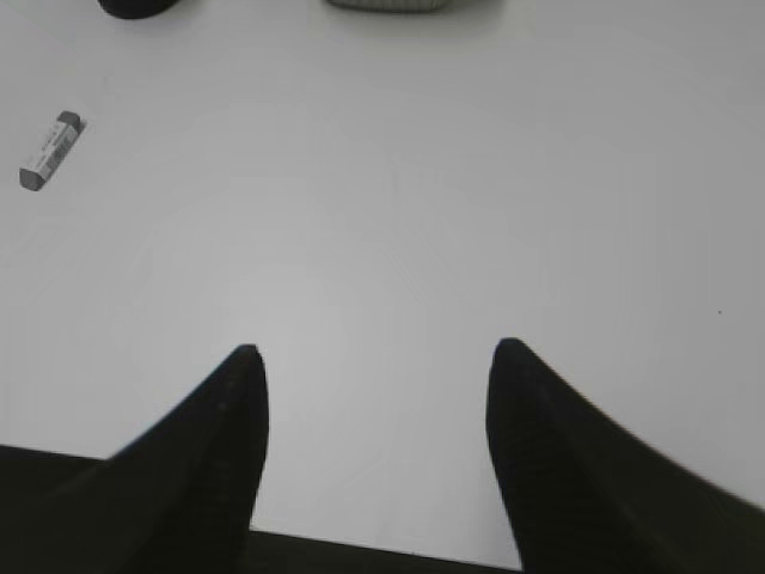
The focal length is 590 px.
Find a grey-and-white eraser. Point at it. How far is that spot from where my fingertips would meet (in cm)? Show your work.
Where the fingertips would meet: at (378, 388), depth ≈ 12.1 cm
Grey-and-white eraser: at (38, 168), depth ≈ 41.9 cm
Ahead = object depth - fingertip depth = 41.9 - 12.1 = 29.8 cm
Right of the fingertips ≈ -24.3 cm
Down from the fingertips ≈ -9.4 cm
Straight-line distance = √(ahead² + right² + down²) = √(29.8² + (-24.3)² + (-9.4)²) = 39.6 cm
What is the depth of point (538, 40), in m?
0.462
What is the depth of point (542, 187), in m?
0.405
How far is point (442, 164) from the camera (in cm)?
41.7
